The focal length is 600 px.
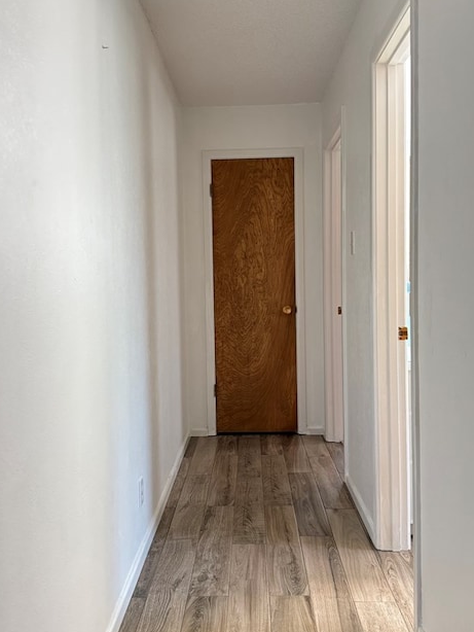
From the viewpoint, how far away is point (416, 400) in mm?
1890

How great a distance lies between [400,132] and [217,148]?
2063 millimetres

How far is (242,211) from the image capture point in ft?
14.3

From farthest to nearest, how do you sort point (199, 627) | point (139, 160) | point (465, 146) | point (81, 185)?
1. point (139, 160)
2. point (199, 627)
3. point (81, 185)
4. point (465, 146)

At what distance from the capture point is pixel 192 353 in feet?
14.5

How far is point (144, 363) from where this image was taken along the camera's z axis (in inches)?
104

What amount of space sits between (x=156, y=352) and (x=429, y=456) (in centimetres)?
157

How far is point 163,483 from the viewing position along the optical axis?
10.3 feet

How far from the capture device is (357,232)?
9.67ft

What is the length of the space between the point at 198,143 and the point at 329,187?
3.26 feet

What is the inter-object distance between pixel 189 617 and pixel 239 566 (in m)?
0.39

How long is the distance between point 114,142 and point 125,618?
5.43 feet

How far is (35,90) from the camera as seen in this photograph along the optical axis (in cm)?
131

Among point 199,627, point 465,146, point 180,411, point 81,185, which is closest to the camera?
point 465,146

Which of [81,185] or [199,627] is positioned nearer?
[81,185]

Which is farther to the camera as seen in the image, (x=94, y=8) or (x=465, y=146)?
(x=94, y=8)

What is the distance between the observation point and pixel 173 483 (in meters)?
3.41

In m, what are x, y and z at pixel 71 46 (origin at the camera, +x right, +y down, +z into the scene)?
(-0.44, -0.72, 1.58)

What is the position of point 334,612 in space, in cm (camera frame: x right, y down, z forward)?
(34, 103, 212)

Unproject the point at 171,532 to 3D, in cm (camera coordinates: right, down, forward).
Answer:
(-30, 99, 278)

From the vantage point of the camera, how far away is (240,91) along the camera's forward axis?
393 centimetres

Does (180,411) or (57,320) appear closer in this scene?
(57,320)

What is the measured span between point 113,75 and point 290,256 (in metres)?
2.45
